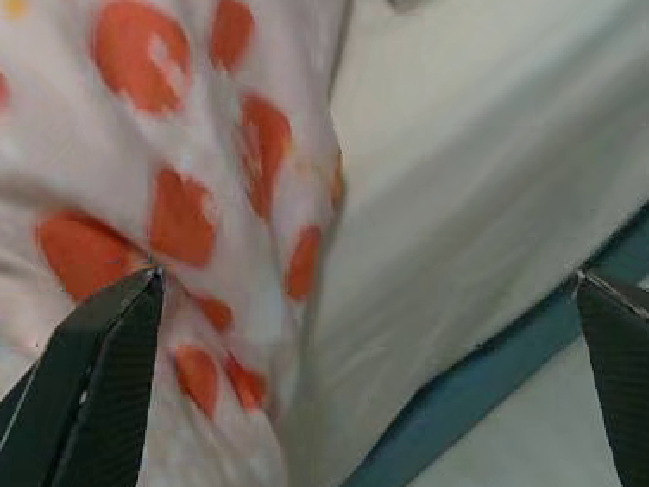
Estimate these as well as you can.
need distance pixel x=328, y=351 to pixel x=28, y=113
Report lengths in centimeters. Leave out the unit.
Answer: 21.7
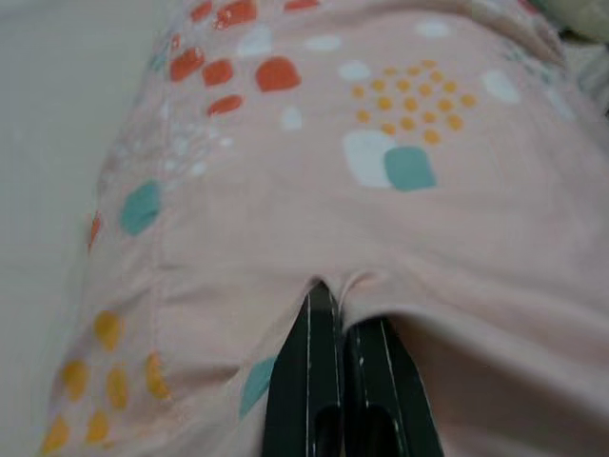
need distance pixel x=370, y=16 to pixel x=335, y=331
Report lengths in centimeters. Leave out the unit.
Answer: 22.2
